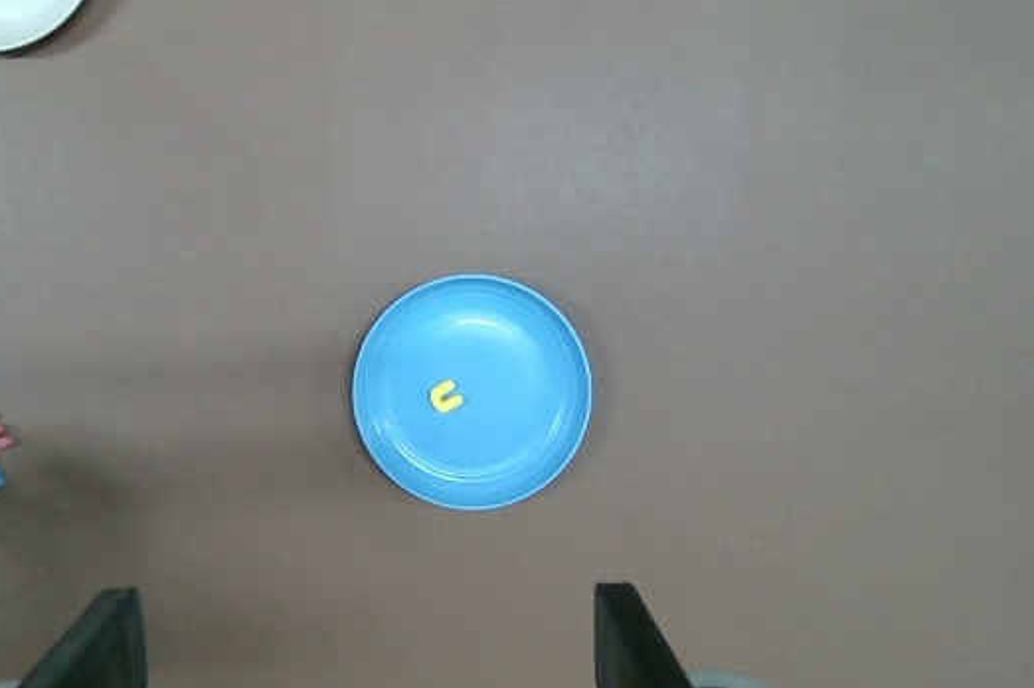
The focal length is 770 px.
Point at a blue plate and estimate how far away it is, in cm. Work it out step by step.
Location: (471, 392)
Opposite edges: (354, 392), (590, 392)
Size in pixels = 590 - 354 = 236 px
Real size ≈ 19.6 cm
Distance from the camera = focal length * real size / size in pixels = 770 * 19.6 / 236 = 63.9 cm
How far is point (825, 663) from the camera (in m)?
0.670
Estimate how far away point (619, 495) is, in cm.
66.2
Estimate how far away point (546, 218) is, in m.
0.641
